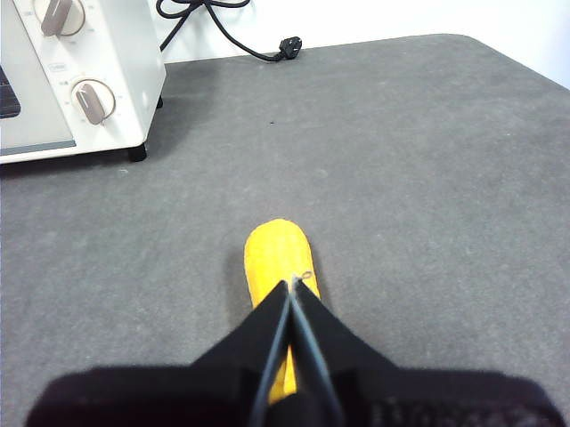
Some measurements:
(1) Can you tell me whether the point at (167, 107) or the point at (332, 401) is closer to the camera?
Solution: Pretty sure it's the point at (332, 401).
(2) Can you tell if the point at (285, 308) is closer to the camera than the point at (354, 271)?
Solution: yes
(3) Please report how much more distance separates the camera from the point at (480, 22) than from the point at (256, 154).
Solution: 31.2 centimeters, approximately.
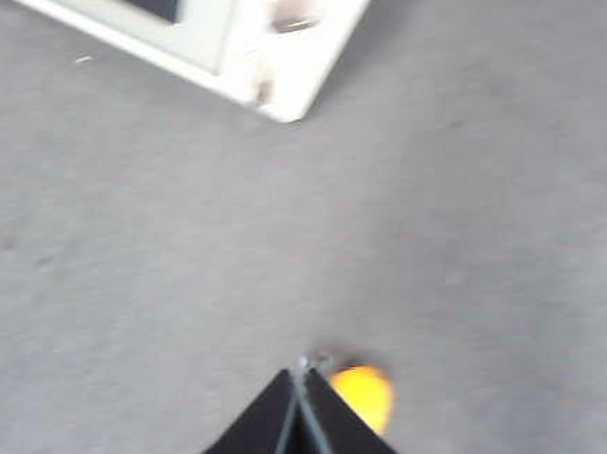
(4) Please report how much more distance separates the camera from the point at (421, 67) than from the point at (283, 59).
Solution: 16.2 centimeters, approximately.
